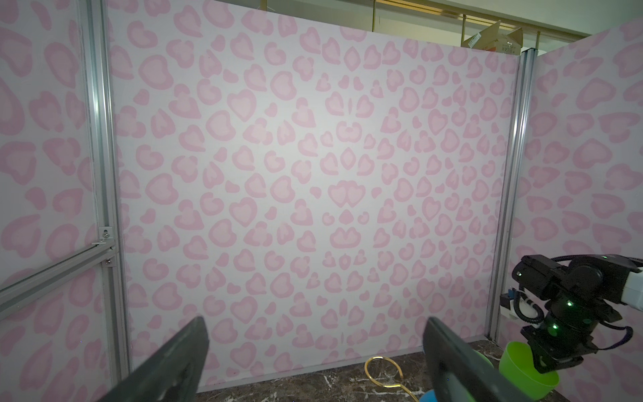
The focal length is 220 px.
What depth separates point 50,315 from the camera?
0.397 meters

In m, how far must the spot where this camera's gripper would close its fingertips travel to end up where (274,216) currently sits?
0.557

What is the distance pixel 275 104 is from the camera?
0.609 meters

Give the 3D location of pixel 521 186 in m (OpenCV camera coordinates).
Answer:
(0.726, -0.048, 0.779)

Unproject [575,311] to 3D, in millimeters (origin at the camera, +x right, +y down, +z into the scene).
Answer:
(462, 181, 395)

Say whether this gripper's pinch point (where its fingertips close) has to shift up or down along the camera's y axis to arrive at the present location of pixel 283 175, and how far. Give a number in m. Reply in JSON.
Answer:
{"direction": "up", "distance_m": 0.119}

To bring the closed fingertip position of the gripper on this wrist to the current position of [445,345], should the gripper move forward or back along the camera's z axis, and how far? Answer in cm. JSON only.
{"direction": "back", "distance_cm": 1.7}

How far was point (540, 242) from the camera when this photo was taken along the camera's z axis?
0.730m

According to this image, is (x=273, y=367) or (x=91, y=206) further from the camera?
(x=273, y=367)

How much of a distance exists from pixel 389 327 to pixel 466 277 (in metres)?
0.334

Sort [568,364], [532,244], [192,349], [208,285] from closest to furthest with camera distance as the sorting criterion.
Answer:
[192,349]
[568,364]
[208,285]
[532,244]

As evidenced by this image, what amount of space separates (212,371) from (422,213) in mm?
781

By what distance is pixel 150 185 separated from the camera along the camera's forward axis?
554 millimetres

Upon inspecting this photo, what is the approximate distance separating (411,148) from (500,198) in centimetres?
40.1

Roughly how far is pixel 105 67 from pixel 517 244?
1283 millimetres

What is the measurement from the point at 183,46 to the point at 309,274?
2.121ft

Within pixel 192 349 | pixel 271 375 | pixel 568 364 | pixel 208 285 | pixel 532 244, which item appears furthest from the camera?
pixel 532 244

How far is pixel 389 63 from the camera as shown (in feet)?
2.200

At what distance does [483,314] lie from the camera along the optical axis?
33.84 inches

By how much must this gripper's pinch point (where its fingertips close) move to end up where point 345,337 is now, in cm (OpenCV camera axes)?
(10.6, 36.4, 63.6)

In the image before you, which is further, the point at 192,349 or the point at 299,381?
the point at 299,381

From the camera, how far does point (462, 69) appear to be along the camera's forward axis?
72.4 centimetres

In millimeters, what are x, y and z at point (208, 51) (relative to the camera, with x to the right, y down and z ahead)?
(-257, -345, 555)

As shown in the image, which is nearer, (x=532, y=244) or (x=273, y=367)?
(x=273, y=367)

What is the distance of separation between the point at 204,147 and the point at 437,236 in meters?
0.774

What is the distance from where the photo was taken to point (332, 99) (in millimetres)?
645

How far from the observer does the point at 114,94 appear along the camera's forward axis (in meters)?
0.516
